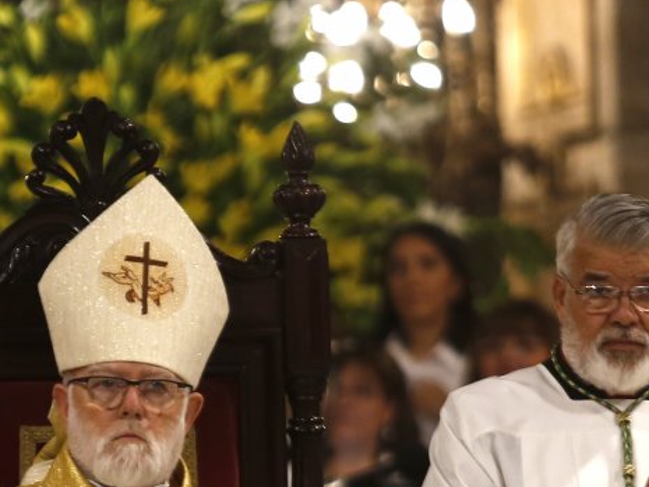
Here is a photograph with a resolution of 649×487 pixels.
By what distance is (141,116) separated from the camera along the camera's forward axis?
39.5 ft

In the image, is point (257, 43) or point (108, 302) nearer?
point (108, 302)

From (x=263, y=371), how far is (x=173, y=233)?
716mm

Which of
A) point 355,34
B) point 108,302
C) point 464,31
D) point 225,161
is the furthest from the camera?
point 464,31

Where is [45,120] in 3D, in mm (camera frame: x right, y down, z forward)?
(-684, -301, 11835)

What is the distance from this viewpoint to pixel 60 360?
27.7 ft

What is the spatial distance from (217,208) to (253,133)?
9.6 inches

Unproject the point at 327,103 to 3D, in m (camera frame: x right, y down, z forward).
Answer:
(0.01, -0.37, 12.80)

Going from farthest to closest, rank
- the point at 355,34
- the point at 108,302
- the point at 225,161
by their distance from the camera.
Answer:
the point at 355,34 > the point at 225,161 > the point at 108,302

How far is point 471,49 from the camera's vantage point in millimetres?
22823

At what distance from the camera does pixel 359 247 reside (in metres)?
12.9

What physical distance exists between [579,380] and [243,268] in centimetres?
67

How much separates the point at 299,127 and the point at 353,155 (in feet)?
12.9

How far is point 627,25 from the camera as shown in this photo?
19948 millimetres

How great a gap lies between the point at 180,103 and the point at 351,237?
109 centimetres

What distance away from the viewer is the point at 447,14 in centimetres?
1889

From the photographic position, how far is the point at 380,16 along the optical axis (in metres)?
17.4

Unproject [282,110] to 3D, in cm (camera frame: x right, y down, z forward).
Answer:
(-11, -34, 1257)

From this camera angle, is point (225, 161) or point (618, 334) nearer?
point (618, 334)

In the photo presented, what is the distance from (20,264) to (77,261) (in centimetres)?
59

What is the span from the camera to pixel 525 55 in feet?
74.8

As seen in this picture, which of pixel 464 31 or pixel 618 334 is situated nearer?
pixel 618 334

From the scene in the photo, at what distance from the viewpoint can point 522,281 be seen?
68.1ft
